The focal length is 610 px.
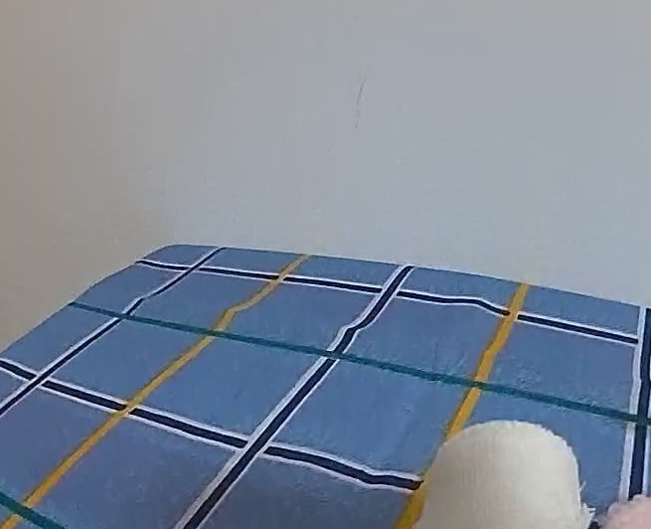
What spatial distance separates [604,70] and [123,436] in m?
0.309

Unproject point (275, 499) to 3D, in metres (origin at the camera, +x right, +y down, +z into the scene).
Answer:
(-0.021, 0.086, 0.216)

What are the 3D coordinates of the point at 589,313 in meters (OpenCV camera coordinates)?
(0.151, 0.026, 0.328)

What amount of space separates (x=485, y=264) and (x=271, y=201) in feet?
0.523

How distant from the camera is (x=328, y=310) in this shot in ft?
1.159

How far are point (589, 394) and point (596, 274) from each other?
0.366ft

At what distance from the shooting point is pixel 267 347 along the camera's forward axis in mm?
322

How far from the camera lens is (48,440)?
263 mm

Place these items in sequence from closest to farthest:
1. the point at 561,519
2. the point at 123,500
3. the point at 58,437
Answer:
the point at 561,519, the point at 123,500, the point at 58,437

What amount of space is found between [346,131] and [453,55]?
8.6 centimetres

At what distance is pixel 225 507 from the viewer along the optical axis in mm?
214

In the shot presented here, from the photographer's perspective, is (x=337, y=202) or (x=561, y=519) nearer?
(x=561, y=519)

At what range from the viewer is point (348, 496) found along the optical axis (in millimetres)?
214

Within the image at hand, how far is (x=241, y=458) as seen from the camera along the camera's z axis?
0.240 meters

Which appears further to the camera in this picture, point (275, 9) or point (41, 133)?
point (41, 133)

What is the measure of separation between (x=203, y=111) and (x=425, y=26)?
0.581ft

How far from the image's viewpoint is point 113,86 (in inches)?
18.82

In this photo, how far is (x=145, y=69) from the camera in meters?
0.457

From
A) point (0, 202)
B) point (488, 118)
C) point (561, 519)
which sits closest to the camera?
point (561, 519)

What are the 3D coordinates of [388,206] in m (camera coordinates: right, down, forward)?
(0.040, -0.038, 0.397)

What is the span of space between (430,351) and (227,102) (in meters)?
0.243

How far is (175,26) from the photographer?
0.432 m

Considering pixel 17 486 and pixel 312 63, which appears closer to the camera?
pixel 17 486
